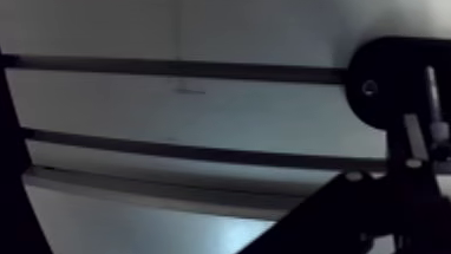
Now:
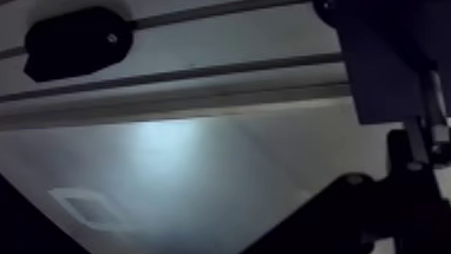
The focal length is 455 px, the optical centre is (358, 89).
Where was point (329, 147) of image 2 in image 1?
out of view
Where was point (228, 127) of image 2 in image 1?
out of view
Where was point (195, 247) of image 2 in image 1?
out of view
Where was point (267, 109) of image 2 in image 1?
out of view
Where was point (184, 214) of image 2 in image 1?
out of view
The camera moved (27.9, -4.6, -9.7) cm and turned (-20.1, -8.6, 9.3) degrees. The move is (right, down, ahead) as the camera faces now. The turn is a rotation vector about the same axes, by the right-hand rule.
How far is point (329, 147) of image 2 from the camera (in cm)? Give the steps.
In image 1: out of view, so can't triangulate
Depth by eye ~ 35.6 cm
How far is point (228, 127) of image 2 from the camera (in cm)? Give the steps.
In image 1: out of view, so can't triangulate
Depth by eye ~ 34.2 cm
